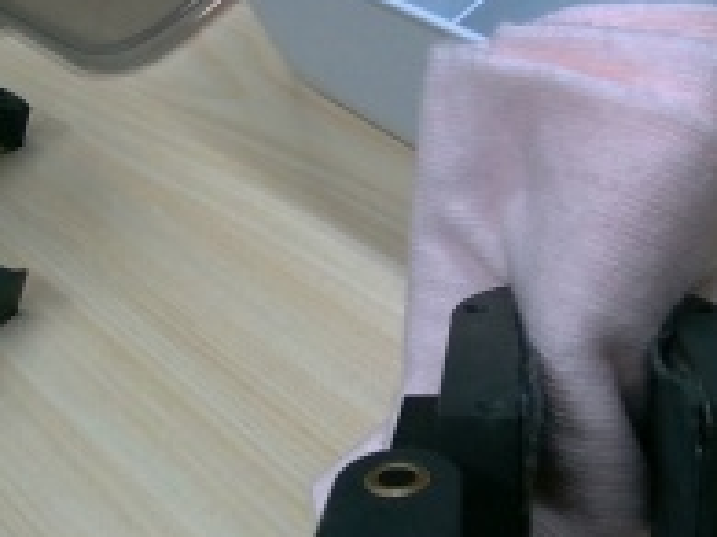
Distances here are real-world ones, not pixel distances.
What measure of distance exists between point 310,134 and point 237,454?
129 millimetres

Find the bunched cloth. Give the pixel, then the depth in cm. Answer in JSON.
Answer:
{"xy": [590, 141], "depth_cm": 8.0}

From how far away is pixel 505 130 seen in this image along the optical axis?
0.298 ft

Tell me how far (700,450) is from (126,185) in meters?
0.295

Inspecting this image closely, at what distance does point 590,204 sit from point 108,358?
0.754 feet

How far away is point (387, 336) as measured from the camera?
24.9 cm

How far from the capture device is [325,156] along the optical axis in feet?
1.004

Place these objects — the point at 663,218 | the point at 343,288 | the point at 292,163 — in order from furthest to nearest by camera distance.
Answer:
the point at 292,163 > the point at 343,288 > the point at 663,218

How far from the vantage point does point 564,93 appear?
8.3cm

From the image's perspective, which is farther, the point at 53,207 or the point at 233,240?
the point at 53,207

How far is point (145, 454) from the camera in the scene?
25.4 cm

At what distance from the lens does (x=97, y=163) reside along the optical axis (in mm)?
346

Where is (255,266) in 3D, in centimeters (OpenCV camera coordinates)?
(-3.3, 0.0, 28.5)

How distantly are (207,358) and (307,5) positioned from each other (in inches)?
4.53

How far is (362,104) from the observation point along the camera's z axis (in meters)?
0.295

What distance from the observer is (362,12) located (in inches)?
9.03

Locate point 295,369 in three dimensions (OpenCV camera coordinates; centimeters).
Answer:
(-1.8, 3.1, 25.4)

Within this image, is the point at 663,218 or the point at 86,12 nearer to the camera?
the point at 663,218
